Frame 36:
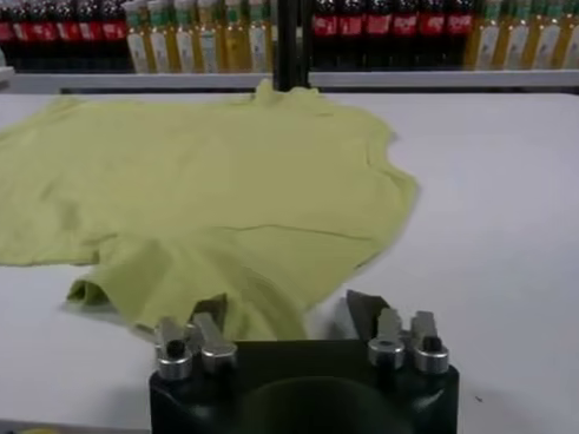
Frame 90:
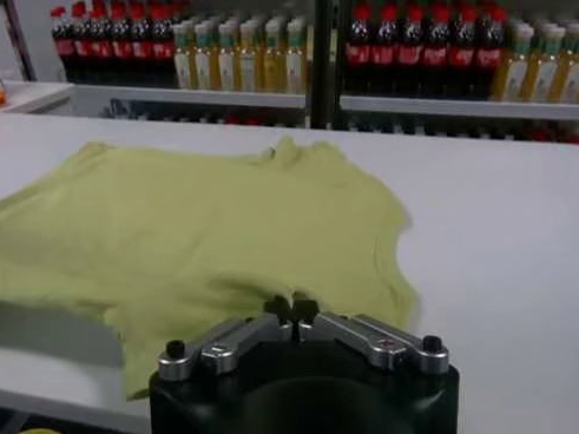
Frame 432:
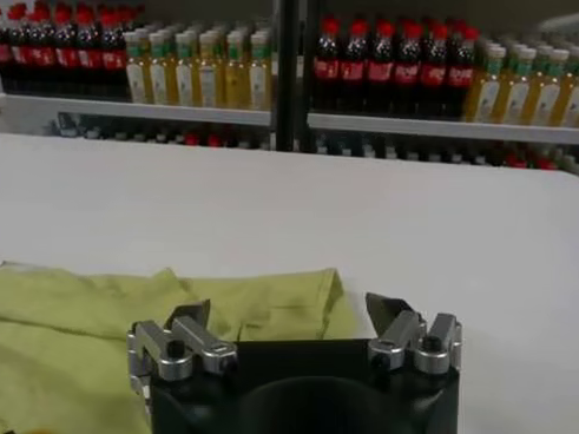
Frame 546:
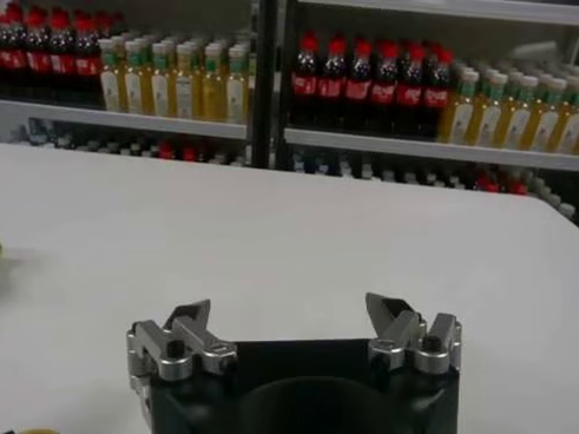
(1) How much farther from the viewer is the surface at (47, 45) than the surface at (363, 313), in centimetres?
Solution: 70.1
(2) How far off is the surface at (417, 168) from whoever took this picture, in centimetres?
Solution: 134.4
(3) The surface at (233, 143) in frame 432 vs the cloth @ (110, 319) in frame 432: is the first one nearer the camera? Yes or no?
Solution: no
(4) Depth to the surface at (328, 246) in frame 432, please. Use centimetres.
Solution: 42.1
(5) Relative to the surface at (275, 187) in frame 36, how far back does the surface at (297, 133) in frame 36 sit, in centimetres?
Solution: 11.6
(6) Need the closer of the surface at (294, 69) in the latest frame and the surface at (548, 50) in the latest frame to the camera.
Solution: surface at (294, 69) in the latest frame
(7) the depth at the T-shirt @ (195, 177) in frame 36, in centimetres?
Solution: 39.4
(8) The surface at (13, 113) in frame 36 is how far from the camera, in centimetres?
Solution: 59.6
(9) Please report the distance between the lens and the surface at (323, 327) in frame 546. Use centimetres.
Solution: 33.7
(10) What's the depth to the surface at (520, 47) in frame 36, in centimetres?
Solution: 106.3
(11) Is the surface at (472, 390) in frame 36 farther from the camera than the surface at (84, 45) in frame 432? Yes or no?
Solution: no
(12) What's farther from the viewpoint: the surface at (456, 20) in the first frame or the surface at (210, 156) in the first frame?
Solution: surface at (456, 20) in the first frame
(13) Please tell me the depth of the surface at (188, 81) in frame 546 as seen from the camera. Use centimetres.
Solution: 107.2
